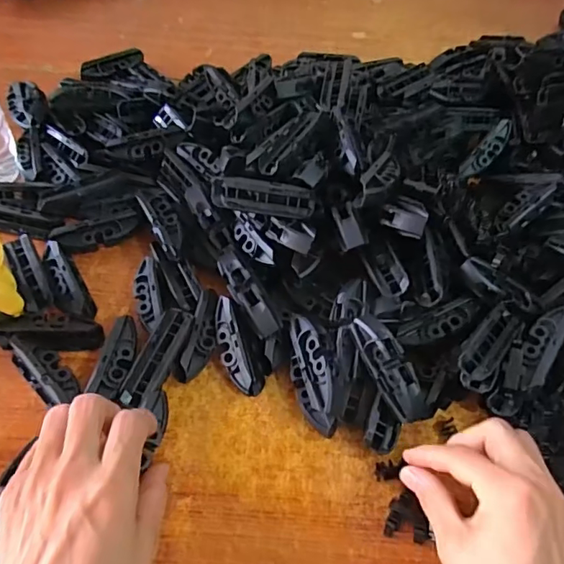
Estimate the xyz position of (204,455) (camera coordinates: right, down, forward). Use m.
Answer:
(-0.049, 0.111, 0.326)

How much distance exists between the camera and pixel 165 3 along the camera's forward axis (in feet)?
2.213

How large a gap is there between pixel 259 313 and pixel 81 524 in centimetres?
16.6

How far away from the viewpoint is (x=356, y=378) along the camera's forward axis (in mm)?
346

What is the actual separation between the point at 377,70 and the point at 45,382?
16.50 inches

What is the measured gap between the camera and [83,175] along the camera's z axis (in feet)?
1.437

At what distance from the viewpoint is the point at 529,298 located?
1.193ft

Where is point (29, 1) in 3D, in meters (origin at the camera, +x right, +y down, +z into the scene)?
(-0.329, -0.366, 0.666)

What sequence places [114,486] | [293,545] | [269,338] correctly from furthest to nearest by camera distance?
[269,338] > [293,545] > [114,486]

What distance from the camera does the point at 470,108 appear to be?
0.503 metres

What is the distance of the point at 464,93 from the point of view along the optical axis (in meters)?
0.510

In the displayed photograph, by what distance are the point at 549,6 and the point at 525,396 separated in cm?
63.3

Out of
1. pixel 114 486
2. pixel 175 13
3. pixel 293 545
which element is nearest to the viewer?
pixel 114 486

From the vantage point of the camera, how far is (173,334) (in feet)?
1.153

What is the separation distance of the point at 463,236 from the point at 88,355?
28.5 centimetres

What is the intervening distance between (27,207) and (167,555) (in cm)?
29.0

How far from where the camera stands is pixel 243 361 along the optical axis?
34.1 cm

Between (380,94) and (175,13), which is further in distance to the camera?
(175,13)

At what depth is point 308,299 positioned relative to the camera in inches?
14.98

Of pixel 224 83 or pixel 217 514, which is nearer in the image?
pixel 217 514

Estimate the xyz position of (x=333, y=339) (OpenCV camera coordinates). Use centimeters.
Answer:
(3.5, 3.9, 34.5)

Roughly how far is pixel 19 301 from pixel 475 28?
643 millimetres

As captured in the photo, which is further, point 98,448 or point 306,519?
point 306,519
